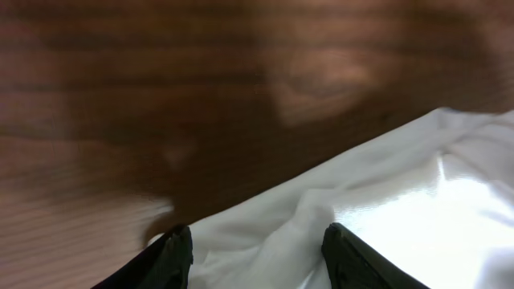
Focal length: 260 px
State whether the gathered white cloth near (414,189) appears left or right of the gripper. Right.
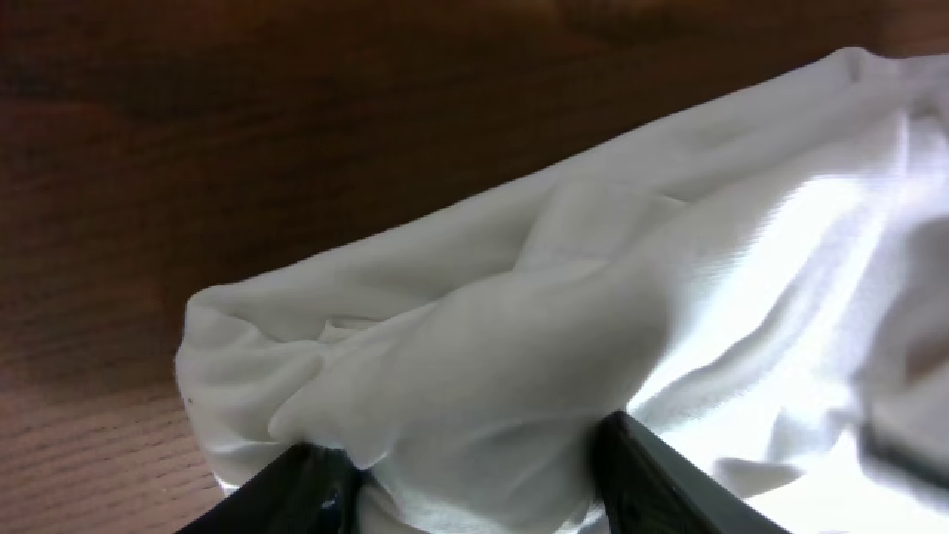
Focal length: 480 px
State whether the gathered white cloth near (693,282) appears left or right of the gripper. Right.
